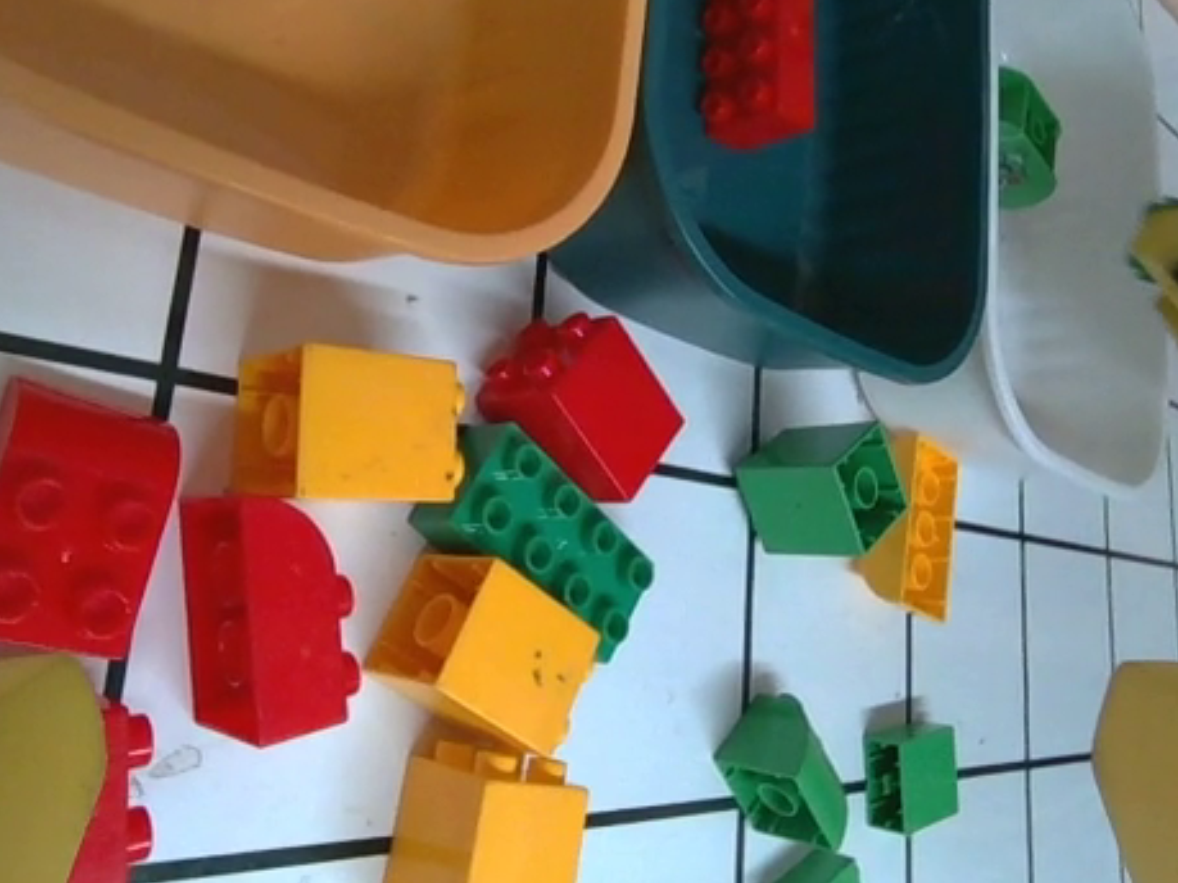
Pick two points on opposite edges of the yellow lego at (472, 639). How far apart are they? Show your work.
Actual size ≈ 4.9 cm
Edge pixels: (395, 601), (576, 692)
Apparent size = √((576 − 395)² + (692 − 601)²) = 203 px
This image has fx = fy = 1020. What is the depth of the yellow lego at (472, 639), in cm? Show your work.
Distance = focal length × actual size / apparent size = 1020 × 4.9 / 203 = 24.6 cm
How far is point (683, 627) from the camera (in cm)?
31.4
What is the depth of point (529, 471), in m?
0.255
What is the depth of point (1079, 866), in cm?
47.0
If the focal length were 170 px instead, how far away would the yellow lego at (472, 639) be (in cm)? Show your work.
Distance = focal length × actual size / apparent size = 170 × 4.9 / 203 = 4.1 cm
